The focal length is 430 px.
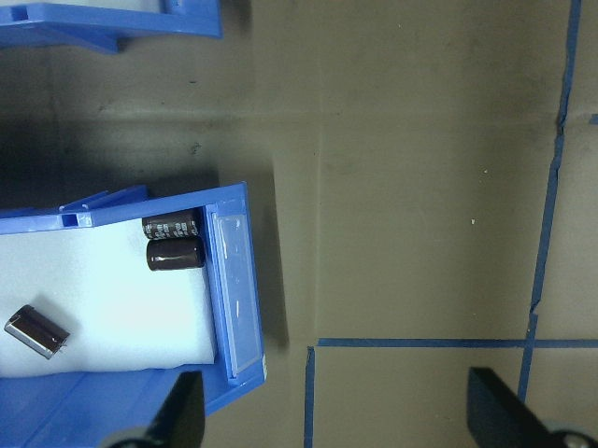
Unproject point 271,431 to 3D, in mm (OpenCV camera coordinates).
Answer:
(-35, 231, 478)

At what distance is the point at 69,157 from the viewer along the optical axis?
0.397 metres

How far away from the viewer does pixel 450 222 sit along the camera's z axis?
433 millimetres

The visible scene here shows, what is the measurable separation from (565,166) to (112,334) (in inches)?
18.59

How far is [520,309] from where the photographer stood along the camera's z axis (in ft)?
1.463

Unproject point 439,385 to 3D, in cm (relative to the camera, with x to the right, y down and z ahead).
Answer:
(14.8, 17.6, 46.7)

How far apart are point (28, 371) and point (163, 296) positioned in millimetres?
161

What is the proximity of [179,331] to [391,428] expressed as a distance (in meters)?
0.258

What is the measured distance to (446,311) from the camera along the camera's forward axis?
17.86 inches

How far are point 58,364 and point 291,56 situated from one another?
1.238 ft

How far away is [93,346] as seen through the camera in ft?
1.414

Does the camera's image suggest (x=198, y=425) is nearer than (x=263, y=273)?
Yes

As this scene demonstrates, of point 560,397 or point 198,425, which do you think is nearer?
point 198,425

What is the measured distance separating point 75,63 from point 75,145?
0.071 metres

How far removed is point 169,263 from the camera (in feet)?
1.244

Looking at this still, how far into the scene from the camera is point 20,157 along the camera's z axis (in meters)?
0.396

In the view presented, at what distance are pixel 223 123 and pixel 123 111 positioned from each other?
91 mm

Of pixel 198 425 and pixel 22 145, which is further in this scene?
pixel 22 145

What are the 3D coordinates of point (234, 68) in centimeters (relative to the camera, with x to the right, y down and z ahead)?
(-6.1, -13.9, 38.7)

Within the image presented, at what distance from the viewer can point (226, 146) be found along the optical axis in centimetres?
40.6

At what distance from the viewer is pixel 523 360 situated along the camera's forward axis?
0.459m
